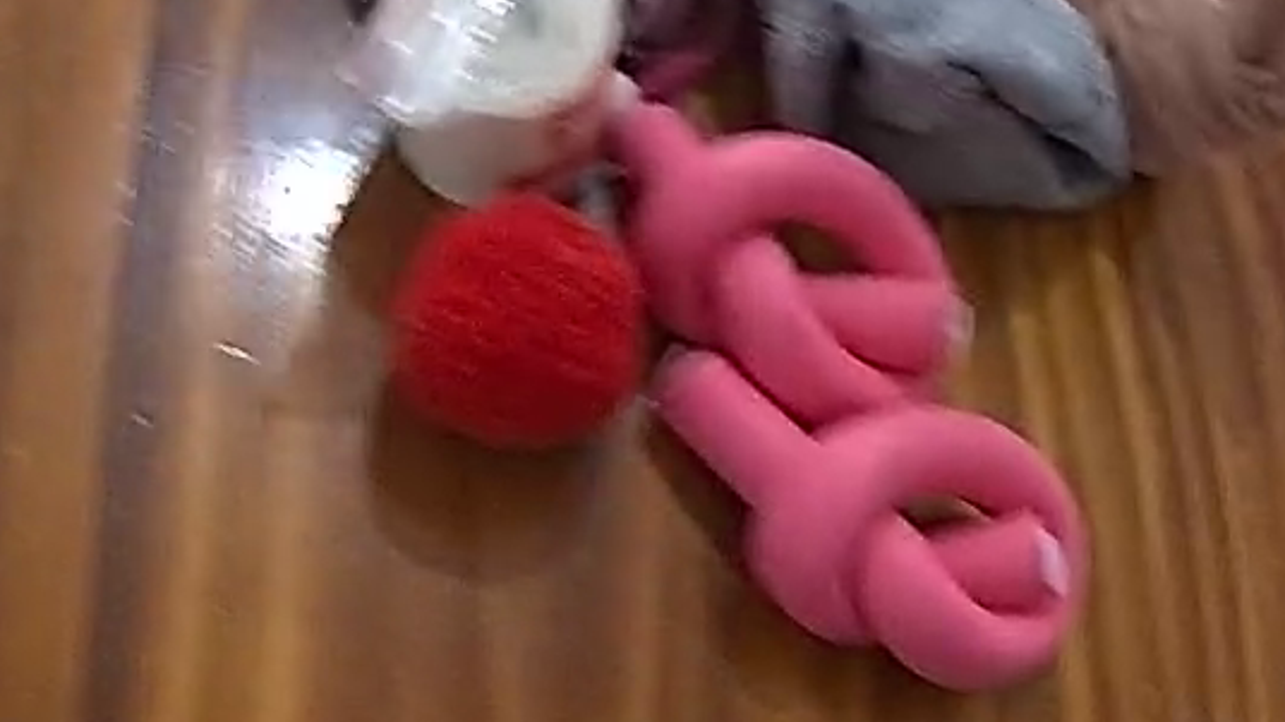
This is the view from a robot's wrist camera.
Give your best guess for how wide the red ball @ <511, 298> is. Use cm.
3.8 centimeters.

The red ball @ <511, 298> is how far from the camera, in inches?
8.7 inches.

